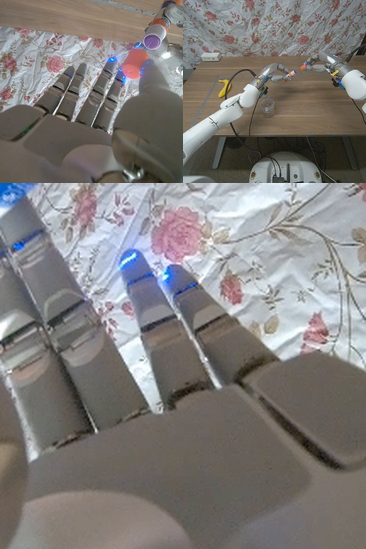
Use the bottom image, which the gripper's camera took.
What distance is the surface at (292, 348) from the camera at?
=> 0.520 m
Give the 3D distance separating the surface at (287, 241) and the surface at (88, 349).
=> 0.463 m
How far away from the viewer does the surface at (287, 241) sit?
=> 0.519 m
